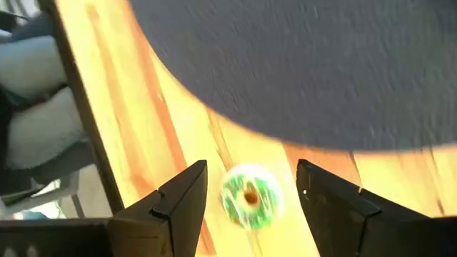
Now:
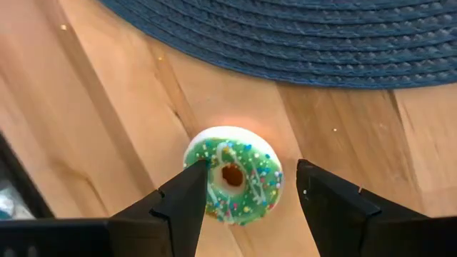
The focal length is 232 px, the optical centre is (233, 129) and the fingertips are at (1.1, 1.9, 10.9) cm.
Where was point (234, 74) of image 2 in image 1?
[258, 135]
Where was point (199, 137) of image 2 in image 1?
[232, 170]
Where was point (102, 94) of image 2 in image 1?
[175, 138]
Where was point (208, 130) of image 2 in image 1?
[238, 167]
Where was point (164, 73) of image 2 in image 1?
[215, 130]
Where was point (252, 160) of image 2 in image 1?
[265, 187]
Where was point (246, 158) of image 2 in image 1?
[261, 186]
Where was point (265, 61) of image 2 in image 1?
[276, 130]
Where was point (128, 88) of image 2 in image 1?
[192, 135]
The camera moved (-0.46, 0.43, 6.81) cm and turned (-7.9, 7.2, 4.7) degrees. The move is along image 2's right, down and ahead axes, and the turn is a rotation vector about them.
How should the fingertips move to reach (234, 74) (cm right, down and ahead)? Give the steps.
Match in image 1: (258, 135)
Lens distortion: small
With the camera's turn undone = (258, 135) rotated by (7.9, -7.2, -4.7) degrees = (228, 102)
Disparity in y = 102 − 74 = 28 px
Pixels from centre = 102 − 129 = -27 px
Depth = (focal length × move down − pixels from centre × move ahead) ÷ disparity = (232 × 0.43 − (-27) × 6.81) ÷ 28 = (99.76 − (-183.87)) ÷ 28 = 283.63 ÷ 28 = 10.1 cm
Right of the camera = (x − centre x) × depth ÷ focal length = (234 − 233) × 10.1 ÷ 232 = 0.0 cm
Down from the camera = (y − centre y) × depth ÷ focal length = (74 − 129) × 10.1 ÷ 232 = -2.4 cm
From the fingertips = (right, down, depth) − fingertips = (0.0, -2.4, 10.1) − (1.1, 1.9, 10.9) = (-1.1, -4.3, -0.8) cm
Between the fingers? no
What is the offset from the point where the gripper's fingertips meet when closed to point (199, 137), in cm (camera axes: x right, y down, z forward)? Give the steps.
Match in image 1: (232, 170)
Lens distortion: small
With the camera's turn undone = (232, 170) rotated by (7.9, -7.2, -4.7) degrees = (205, 139)
Disparity in x = 205 − 199 = 6 px, too small to triangulate
Depth ≈ 10.6 cm
Right of the camera = (x − centre x) × depth ÷ focal length = (199 − 233) × 10.6 ÷ 232 = -1.6 cm
Down from the camera = (y − centre y) × depth ÷ focal length = (137 − 129) × 10.6 ÷ 232 = 0.4 cm
From the fingertips = (right, down, depth) − fingertips = (-1.6, 0.4, 10.6) − (1.1, 1.9, 10.9) = (-2.7, -1.5, -0.3) cm
Between the fingers? maybe
